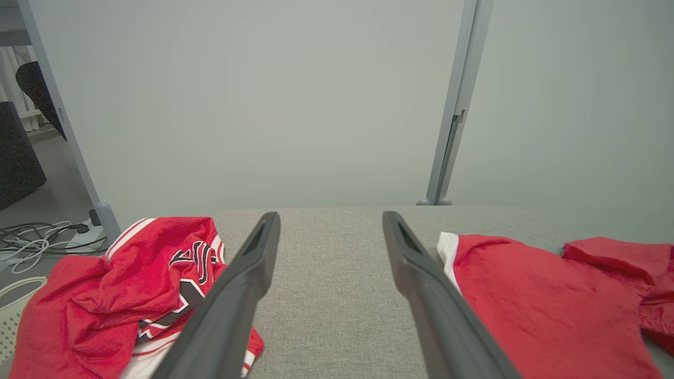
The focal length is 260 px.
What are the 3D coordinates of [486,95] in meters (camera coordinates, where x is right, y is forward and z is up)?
(0.392, 0.674, 0.279)

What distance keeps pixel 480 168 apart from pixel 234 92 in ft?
2.34

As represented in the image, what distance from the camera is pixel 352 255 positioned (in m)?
0.34

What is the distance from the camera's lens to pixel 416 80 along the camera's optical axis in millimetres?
642

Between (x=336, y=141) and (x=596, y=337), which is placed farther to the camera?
(x=336, y=141)

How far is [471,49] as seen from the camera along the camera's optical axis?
62.4cm

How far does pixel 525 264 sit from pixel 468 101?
544 mm

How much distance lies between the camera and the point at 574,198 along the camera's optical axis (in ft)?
2.75

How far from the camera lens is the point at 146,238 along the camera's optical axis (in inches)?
10.63

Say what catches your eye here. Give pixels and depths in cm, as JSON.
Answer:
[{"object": "shorts", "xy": [526, 295], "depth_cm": 25.0}, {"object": "floor", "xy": [62, 176], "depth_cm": 156.1}]

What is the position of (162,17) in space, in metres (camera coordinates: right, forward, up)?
(-0.383, 0.542, 0.402)

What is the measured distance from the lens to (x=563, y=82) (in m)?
0.66

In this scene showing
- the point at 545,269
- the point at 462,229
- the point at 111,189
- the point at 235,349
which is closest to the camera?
the point at 235,349

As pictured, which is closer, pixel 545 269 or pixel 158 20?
pixel 545 269

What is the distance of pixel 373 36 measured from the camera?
0.59 metres

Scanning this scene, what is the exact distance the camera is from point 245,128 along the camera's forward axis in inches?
26.25

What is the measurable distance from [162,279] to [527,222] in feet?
1.71

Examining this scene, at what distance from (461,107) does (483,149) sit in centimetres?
15.0
